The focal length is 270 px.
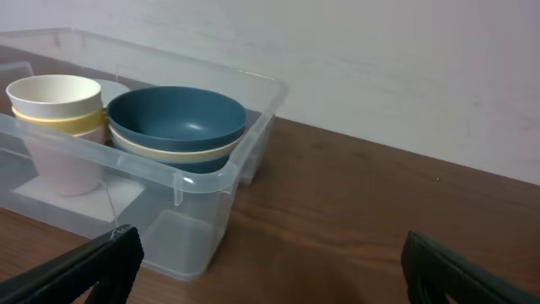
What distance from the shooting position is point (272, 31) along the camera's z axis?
0.55 m

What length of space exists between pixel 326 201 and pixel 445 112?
33.8 cm

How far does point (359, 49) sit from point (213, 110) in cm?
31.5

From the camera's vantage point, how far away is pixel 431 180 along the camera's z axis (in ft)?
1.65

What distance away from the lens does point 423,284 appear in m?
0.08

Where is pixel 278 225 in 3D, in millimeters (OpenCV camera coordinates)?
(13, 92, 342)

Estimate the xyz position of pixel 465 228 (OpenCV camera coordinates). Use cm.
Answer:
(29.2, 11.5, 40.1)

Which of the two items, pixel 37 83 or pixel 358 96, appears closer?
pixel 37 83

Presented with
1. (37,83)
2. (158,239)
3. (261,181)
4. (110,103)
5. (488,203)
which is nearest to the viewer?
(158,239)

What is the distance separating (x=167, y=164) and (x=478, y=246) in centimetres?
41.9

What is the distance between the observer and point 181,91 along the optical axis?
1.303 ft

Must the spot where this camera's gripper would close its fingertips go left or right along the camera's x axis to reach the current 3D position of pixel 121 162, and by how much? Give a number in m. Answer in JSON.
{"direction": "left", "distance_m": 0.095}

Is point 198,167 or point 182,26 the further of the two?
point 182,26

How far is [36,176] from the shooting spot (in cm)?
23.4

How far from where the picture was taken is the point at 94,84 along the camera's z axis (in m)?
0.29

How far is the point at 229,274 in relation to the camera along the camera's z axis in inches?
10.70

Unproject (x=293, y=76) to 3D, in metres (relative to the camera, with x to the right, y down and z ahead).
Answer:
(0.054, -0.157, 0.579)

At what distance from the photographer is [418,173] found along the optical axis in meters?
0.52

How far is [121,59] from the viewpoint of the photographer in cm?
44.7

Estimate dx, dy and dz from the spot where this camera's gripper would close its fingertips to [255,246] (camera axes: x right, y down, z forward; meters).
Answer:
(-0.014, 0.072, 0.212)

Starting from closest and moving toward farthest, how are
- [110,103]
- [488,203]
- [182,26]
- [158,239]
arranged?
1. [158,239]
2. [110,103]
3. [488,203]
4. [182,26]

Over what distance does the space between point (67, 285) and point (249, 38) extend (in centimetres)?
56.3

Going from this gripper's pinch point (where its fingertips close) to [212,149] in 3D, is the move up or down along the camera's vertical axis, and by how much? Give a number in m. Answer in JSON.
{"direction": "up", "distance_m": 0.036}

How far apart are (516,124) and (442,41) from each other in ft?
0.72

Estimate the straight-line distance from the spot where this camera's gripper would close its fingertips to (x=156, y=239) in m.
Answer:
0.17

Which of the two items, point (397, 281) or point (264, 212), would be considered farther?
point (264, 212)

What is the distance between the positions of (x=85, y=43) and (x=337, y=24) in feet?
1.46
